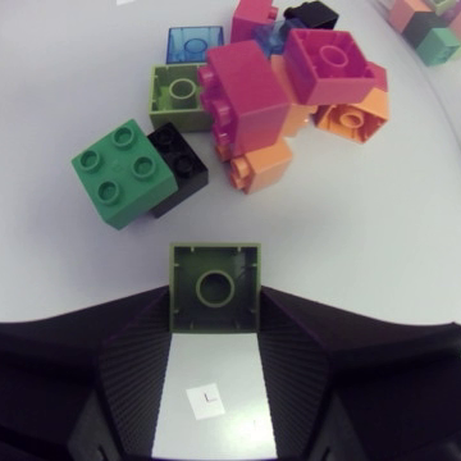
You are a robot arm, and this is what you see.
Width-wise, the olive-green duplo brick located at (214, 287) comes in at 0.030 meters.
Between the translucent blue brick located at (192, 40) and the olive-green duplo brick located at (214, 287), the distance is 0.132 meters.
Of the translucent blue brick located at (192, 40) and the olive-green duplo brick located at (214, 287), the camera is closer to the olive-green duplo brick.
